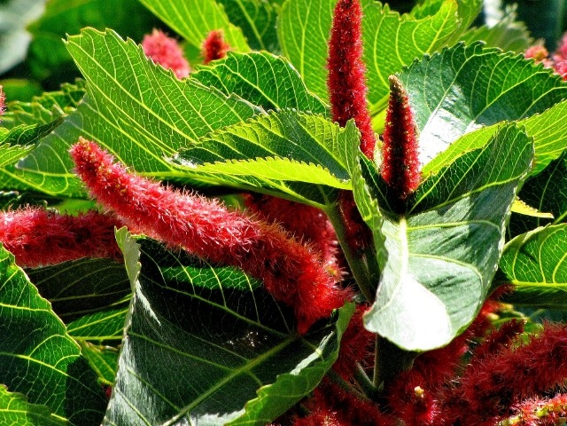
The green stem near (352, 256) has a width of 0.6 centimetres.
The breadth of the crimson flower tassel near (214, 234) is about 2.3 centimetres.
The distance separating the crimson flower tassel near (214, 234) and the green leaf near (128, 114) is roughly 7.6 centimetres.
